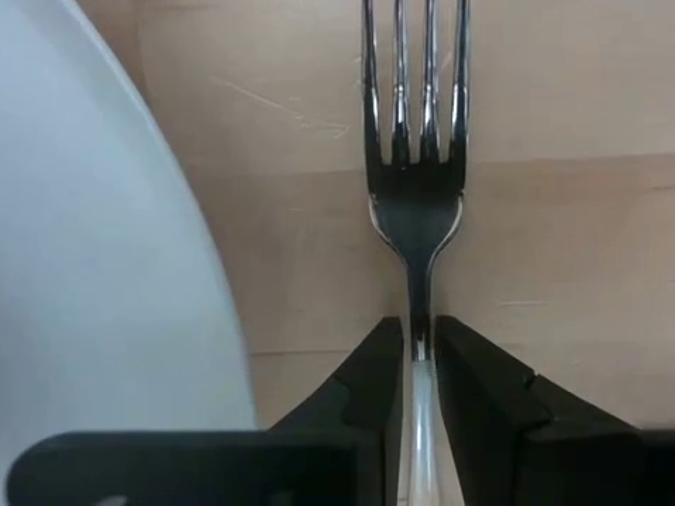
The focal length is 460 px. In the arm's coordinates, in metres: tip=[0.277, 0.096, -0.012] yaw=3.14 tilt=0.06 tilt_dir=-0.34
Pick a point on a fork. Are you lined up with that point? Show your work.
Fork: pixel (416, 189)
Spot straight below the gripper: (418, 331)
Error right in the picture ≈ -0.002 m
Error up in the picture ≈ 0.034 m
Picture right, in the arm's axes = (cos(yaw), sin(yaw)) = (cos(3.14), sin(3.14)) = (-1.000, 0.002)
Picture up, in the arm's axes = (-sin(yaw), cos(yaw)) = (-0.002, -1.000)
Move = error right × picture right + error up × picture up = -0.002 × (-1.000, 0.002) + 0.034 × (-0.002, -1.000) = (0.002, -0.034) m
Goal = tip + move = (0.277, 0.096) + (0.002, -0.034) = (0.279, 0.062) m
Length of the move = √(0.002² + (-0.034)²) = 0.034 m
Lined up (within 0.02 m)? 0.034 ≥ 0.02, so no
